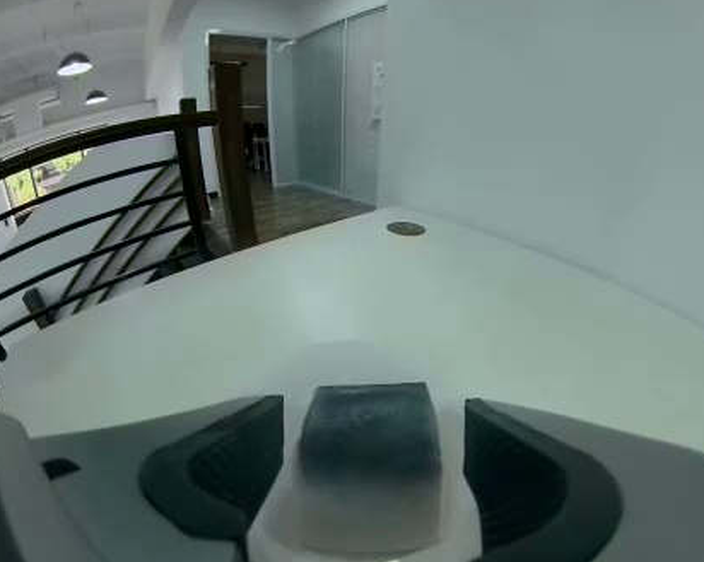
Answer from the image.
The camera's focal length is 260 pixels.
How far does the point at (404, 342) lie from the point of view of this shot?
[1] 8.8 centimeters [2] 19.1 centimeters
[2]

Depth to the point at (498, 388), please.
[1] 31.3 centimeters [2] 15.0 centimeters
[2]

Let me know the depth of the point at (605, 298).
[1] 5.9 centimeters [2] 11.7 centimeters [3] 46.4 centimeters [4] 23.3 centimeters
[4]

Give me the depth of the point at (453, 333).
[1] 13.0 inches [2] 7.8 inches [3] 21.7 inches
[2]

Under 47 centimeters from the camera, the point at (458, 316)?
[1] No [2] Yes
[2]

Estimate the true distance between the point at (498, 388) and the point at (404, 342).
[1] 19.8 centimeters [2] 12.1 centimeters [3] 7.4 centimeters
[3]

